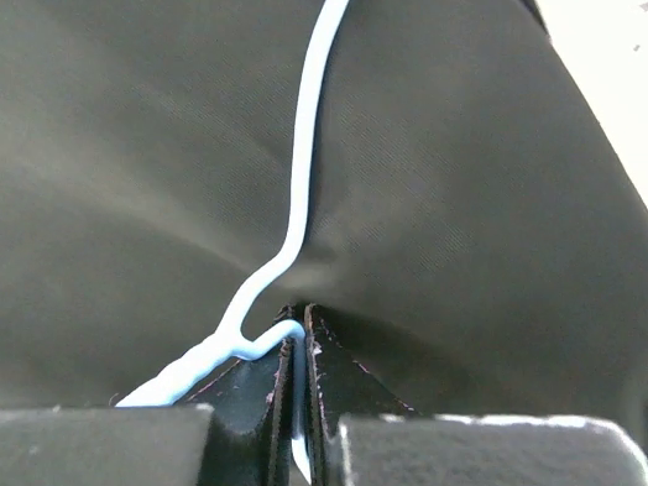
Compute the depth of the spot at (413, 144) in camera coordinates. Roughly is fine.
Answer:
5 inches
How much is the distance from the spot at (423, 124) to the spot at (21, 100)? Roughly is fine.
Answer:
4 inches
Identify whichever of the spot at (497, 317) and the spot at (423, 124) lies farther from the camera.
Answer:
the spot at (497, 317)
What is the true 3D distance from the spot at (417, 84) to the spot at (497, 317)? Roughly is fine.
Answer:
3 inches
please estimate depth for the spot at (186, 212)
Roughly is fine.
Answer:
5 inches
